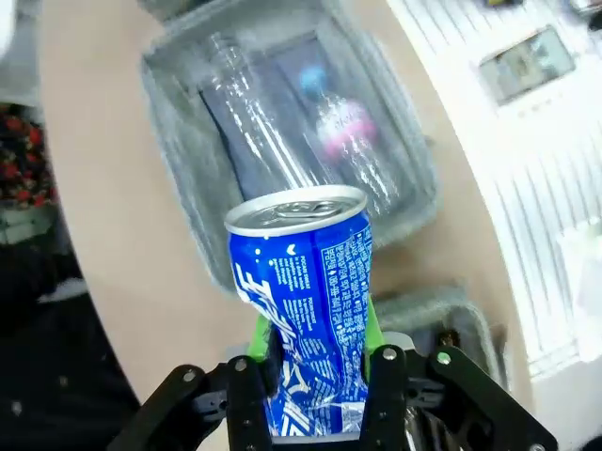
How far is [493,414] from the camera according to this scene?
75 millimetres

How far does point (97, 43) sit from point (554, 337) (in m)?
0.932

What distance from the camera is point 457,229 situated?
1.168 ft

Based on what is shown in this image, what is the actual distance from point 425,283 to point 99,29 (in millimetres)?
648

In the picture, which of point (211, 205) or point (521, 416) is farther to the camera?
point (211, 205)

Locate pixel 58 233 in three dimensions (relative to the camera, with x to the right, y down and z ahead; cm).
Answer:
(-145.6, 1.4, 167.9)

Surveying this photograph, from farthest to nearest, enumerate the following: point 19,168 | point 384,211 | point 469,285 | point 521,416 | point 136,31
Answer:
point 19,168
point 136,31
point 469,285
point 384,211
point 521,416

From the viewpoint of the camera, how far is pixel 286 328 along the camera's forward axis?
0.383 feet

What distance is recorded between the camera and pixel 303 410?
125 millimetres

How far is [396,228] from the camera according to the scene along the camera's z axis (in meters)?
0.283

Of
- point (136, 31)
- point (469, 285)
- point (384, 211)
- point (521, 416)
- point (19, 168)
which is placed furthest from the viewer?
point (19, 168)

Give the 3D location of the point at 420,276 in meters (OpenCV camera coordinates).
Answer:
(0.135, 0.052, 0.370)

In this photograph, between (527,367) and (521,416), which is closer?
(521,416)

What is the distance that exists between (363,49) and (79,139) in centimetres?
46.7

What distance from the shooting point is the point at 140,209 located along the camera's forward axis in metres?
0.451

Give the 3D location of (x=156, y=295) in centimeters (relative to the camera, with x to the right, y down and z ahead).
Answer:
(-21.1, 9.4, 46.0)

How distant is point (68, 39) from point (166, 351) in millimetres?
598

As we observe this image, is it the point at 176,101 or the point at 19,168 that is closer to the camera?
the point at 176,101

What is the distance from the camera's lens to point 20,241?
145.9 cm

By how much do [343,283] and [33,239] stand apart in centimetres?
214.2

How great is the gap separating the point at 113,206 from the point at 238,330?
0.266m

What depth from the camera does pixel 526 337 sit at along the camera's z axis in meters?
0.467

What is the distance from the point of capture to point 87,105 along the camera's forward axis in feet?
1.516
